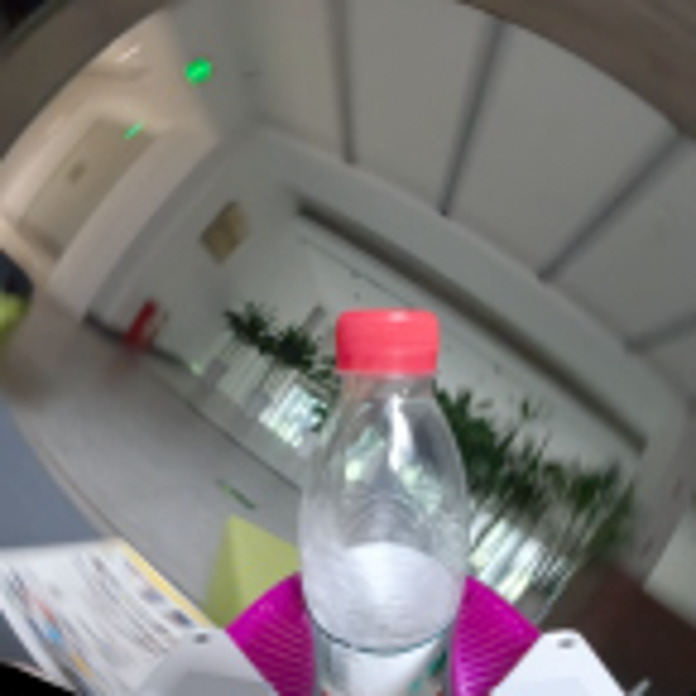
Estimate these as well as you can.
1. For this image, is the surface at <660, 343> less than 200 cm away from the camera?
nope
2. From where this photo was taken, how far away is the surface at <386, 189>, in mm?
It's 4350 mm away.
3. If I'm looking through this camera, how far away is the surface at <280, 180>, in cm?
565.6 cm or so.
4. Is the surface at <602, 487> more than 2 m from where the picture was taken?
yep
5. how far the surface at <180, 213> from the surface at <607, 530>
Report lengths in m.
Somewhere around 5.760 m.
